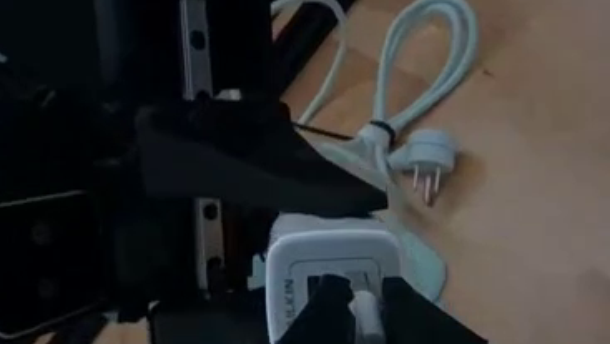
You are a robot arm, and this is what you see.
**Please report the distance between the lens and the spot at (328, 54).
[A] 10.8 inches [B] 21.7 inches**
[B] 21.7 inches

**What's the distance to the spot at (215, 223) from the camera position?
[A] 3.7 inches [B] 16.8 inches [C] 7.9 inches**
[C] 7.9 inches

**For this image, is the spot at (454, 150) less than 10 inches away from the camera?
[A] Yes [B] No**
[B] No

**From the camera's point of view, how much farther is the spot at (607, 200) than the spot at (143, 198)?
[A] 3.7 inches [B] 1.0 inches [C] 1.9 inches [D] 7.2 inches**
[C] 1.9 inches

**Checking: how far is the spot at (215, 223) from the spot at (607, 200)?
[A] 6.9 inches [B] 4.5 inches**
[A] 6.9 inches

**Can you tell how far the spot at (100, 103) is from the camera?
[A] 5.0 inches [B] 7.7 inches**
[B] 7.7 inches

**From where this photo was taken, how far away is the spot at (398, 65)?
[A] 27.3 inches [B] 17.1 inches**
[B] 17.1 inches

